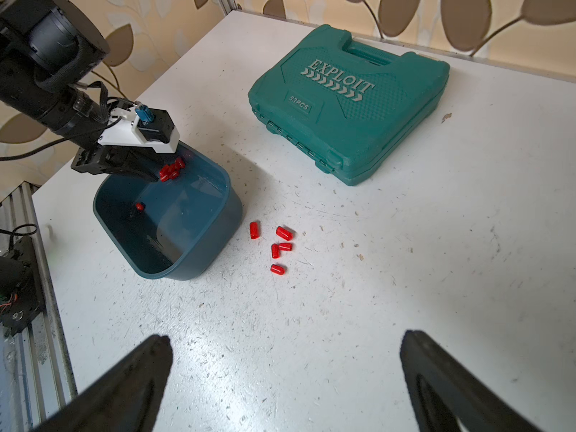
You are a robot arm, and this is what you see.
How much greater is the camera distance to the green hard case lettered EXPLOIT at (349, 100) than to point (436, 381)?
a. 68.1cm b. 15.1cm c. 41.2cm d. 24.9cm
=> d
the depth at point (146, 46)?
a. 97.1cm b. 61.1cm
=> b
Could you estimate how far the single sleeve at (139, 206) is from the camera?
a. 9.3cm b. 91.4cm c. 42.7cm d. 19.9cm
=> c
